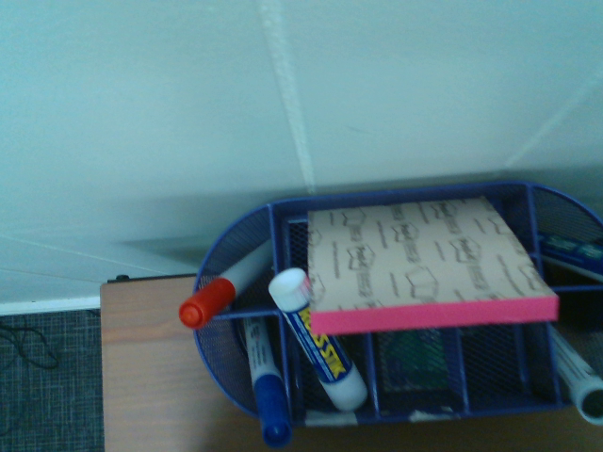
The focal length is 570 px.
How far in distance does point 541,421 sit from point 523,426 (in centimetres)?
1.1

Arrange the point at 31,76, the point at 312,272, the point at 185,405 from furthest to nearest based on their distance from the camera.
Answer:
the point at 185,405 → the point at 312,272 → the point at 31,76

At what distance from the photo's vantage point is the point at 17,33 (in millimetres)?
144

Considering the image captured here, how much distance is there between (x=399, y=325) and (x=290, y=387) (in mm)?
89

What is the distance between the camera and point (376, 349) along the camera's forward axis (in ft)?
1.141

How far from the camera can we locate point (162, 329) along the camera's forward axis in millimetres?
403

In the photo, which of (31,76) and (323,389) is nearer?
(31,76)

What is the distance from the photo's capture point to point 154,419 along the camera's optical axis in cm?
39.3

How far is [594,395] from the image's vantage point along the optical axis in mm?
289

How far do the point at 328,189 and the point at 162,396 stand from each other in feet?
0.640

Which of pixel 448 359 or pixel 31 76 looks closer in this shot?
pixel 31 76

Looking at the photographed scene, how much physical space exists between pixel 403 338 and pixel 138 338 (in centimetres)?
18.6

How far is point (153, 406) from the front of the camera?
395mm

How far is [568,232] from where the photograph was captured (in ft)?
1.084

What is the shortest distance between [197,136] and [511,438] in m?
0.270

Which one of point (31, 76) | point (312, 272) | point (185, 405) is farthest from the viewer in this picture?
point (185, 405)

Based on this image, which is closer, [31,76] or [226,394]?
[31,76]

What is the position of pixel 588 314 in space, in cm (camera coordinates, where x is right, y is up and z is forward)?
(16.9, -5.2, 33.9)

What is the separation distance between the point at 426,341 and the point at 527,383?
0.059 metres

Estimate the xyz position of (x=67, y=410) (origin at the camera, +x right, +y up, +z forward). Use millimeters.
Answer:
(-452, -354, 1114)

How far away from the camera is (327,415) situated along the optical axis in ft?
1.009

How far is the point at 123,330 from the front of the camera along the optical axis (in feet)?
1.328

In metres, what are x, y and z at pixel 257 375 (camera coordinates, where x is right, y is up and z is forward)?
(-0.023, -0.079, 0.304)
